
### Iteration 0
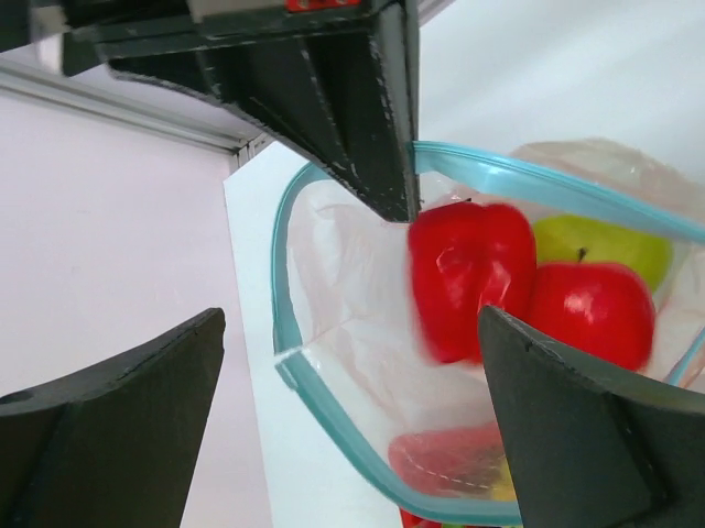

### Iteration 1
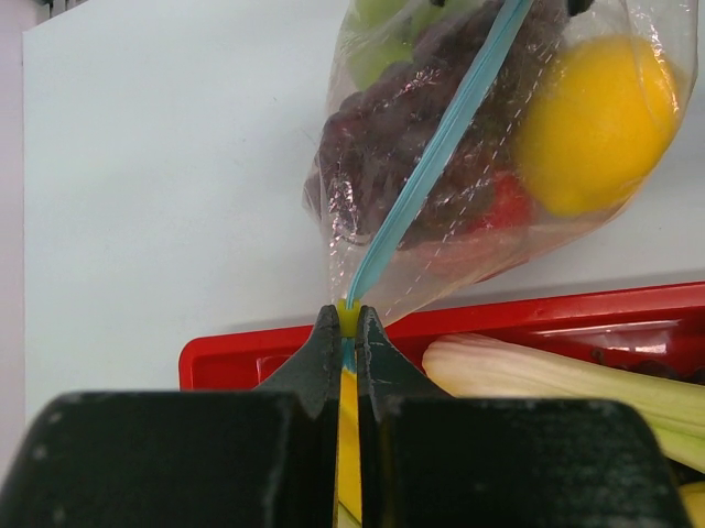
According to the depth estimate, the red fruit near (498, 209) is 7.5 inches from the camera.
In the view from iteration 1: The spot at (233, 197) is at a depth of 16.2 inches.
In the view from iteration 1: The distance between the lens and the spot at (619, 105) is 7.0 inches.
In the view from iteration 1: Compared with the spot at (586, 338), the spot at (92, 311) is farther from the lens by 6.9 inches.
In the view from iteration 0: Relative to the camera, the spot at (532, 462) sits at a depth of 4.1 inches.
